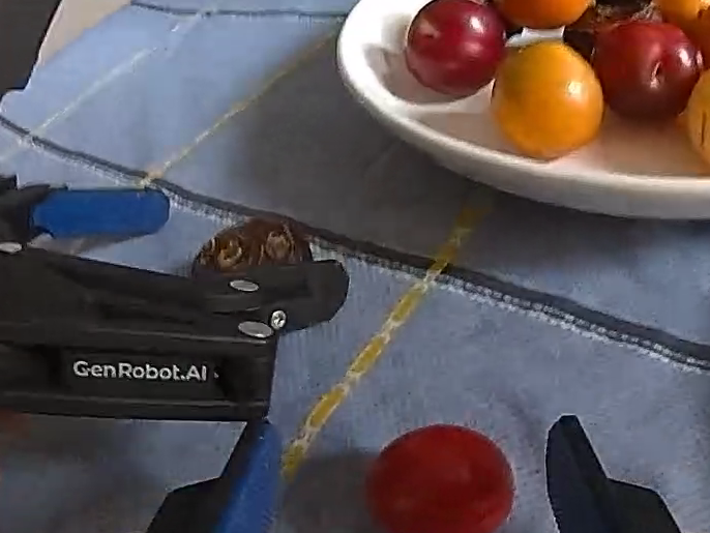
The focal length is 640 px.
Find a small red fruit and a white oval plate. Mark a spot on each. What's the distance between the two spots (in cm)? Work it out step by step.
Small red fruit: at (442, 487), depth ≈ 12.5 cm
White oval plate: at (620, 196), depth ≈ 16.2 cm
Difference across the image ≈ 8.0 cm
Depth difference = 16.2 - 12.5 = 3.7 cm
Distance = √(difference across the image² + depth difference²) = √(8.0² + 3.7²) = 8.8 cm
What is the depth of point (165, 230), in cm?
25.3
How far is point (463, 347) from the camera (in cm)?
18.0
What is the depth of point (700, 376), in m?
0.156
